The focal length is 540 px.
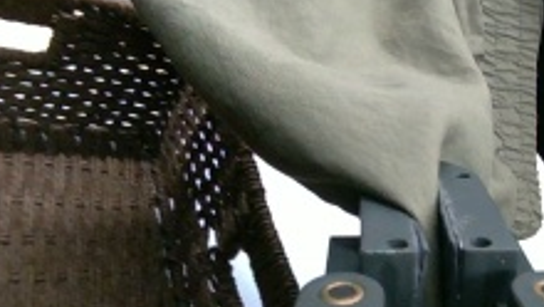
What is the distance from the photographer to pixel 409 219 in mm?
89

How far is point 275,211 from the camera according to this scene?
1.515ft

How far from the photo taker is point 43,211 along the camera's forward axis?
360 mm

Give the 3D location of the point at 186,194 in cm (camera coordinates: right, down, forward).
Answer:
(-5.4, 2.7, 37.2)

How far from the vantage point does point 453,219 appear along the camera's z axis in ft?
0.282

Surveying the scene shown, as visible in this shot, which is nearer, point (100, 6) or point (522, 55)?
point (522, 55)

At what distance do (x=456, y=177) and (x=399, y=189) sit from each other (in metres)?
0.022

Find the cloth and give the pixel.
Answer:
(342, 30)

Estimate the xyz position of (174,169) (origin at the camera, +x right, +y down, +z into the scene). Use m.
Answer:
(-0.066, 0.012, 0.392)

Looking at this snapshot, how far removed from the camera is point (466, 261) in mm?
76

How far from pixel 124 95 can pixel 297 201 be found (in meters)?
0.171

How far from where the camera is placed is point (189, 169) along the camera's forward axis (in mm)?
372

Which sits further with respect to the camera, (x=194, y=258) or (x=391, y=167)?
(x=194, y=258)

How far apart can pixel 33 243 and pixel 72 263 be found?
0.024 meters

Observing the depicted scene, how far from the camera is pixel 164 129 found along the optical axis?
1.358 feet

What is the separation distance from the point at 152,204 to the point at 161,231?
0.023 metres

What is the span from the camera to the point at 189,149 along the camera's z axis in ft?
1.232

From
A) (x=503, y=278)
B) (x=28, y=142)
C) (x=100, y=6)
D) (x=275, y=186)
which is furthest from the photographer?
(x=275, y=186)
